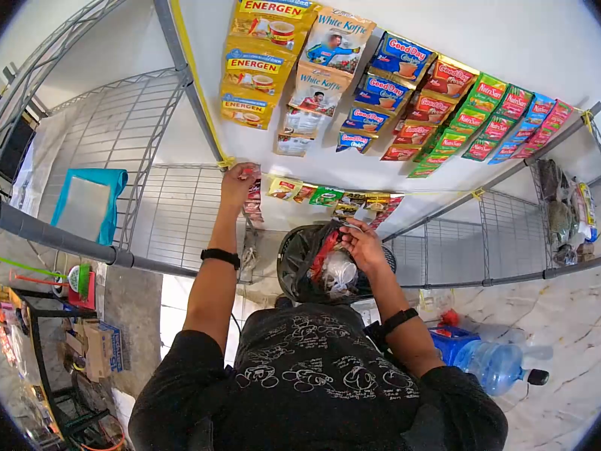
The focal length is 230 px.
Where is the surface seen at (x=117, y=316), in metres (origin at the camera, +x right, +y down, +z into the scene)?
(-1.398, 0.707, 1.242)

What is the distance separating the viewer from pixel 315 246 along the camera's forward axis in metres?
0.931

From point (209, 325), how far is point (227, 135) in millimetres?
432

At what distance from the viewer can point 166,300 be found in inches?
51.44

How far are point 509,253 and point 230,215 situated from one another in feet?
3.079

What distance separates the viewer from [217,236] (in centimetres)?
45.1

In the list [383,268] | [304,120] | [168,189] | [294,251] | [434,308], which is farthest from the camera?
[434,308]

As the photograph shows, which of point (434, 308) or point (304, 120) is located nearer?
point (304, 120)

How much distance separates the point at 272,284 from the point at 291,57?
4.254 feet

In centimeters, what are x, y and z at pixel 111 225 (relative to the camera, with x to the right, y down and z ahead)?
(-24.2, 0.2, 22.1)

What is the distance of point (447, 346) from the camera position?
97.3 centimetres

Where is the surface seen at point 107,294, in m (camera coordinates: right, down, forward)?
(-1.537, 0.563, 1.287)

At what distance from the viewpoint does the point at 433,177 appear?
687mm

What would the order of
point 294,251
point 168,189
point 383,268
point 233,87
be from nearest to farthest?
point 233,87 → point 383,268 → point 168,189 → point 294,251

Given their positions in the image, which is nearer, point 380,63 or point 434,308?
point 380,63

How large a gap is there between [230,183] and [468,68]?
1.715 feet

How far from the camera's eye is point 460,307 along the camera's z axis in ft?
4.479

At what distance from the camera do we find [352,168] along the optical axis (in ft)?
2.181

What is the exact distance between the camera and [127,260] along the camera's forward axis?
0.750 feet

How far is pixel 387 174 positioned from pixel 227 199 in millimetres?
504

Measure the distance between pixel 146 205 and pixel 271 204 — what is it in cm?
59.3

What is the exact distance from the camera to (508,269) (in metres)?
0.559
